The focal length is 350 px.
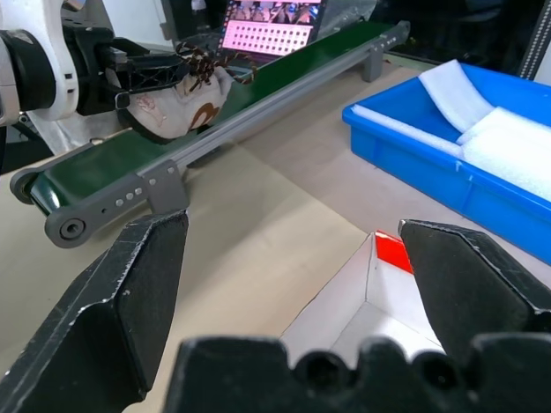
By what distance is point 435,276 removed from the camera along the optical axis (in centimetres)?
8.6

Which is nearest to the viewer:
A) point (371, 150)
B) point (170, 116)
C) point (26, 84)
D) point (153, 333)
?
point (153, 333)

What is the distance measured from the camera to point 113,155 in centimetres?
36.5

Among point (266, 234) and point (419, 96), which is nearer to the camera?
point (266, 234)

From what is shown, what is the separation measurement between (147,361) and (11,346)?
0.310 meters

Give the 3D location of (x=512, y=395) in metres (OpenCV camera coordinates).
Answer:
(0.033, 0.027, 0.048)

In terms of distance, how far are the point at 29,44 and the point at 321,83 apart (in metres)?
0.375

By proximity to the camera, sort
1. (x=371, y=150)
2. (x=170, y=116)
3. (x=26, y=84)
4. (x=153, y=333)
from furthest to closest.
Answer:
(x=371, y=150) > (x=170, y=116) > (x=26, y=84) > (x=153, y=333)

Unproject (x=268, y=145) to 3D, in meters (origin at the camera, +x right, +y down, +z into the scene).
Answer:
(-0.009, -0.085, 0.484)

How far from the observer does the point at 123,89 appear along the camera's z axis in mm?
246

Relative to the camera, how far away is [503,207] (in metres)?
0.309

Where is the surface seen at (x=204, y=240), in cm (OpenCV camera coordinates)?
(-7.4, 3.5, 36.1)

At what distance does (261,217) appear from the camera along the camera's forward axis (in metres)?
0.380

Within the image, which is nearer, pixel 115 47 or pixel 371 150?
pixel 115 47

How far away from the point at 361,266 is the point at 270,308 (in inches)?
3.69

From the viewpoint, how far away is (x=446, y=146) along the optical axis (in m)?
0.337

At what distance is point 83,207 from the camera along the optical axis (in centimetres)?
29.5

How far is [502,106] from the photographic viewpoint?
0.466 metres

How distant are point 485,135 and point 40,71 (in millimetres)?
443

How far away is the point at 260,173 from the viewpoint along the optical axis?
43.9cm

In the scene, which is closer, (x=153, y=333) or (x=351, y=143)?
(x=153, y=333)

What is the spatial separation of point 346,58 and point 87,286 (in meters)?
0.545

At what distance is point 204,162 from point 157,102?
0.615ft
